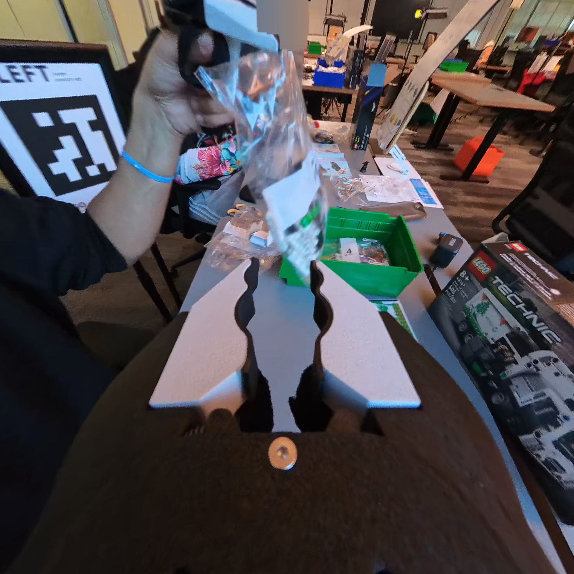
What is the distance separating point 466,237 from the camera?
2.073 m

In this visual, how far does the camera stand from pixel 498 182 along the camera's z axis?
9.594ft

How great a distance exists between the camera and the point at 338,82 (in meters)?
2.210

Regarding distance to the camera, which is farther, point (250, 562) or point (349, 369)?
point (349, 369)

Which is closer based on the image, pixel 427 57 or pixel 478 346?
pixel 478 346

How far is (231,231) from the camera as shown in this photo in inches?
26.40

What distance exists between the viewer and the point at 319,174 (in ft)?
0.642

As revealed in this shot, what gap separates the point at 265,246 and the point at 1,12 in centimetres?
231.8

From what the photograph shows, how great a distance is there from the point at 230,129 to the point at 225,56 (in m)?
0.849

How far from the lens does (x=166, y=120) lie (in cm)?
29.2

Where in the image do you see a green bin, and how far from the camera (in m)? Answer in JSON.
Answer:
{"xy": [401, 235], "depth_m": 0.601}

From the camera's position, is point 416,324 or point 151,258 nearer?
point 416,324

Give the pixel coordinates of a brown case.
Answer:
(395,211)

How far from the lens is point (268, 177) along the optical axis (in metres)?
0.174

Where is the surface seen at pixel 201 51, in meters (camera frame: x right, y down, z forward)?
(-0.073, -0.200, 0.205)

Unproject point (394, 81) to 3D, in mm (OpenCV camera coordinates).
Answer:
(1991, -3791, 4448)

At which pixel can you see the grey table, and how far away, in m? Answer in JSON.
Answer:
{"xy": [279, 357], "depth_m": 0.451}

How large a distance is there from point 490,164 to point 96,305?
4.140 metres

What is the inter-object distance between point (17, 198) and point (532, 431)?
798 millimetres

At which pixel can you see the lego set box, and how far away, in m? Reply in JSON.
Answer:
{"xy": [512, 326], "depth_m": 0.364}

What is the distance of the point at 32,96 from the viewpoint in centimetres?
39.4
